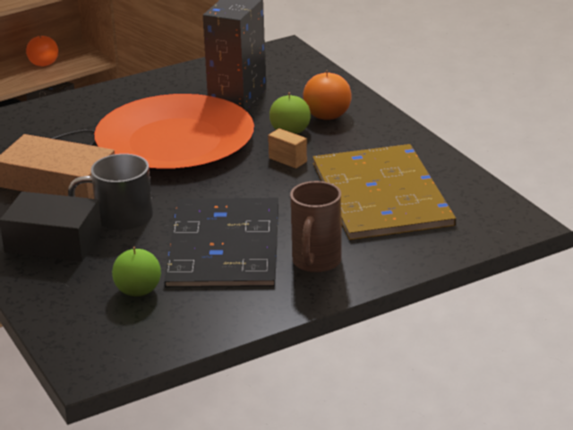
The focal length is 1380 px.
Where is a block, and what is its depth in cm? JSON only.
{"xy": [287, 148], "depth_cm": 214.8}
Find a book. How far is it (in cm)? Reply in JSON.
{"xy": [384, 192], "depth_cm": 206.2}
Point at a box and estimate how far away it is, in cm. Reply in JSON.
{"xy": [235, 51], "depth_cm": 227.0}
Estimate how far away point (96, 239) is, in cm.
199.0
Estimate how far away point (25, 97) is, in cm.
339.9
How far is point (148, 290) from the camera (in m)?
1.846
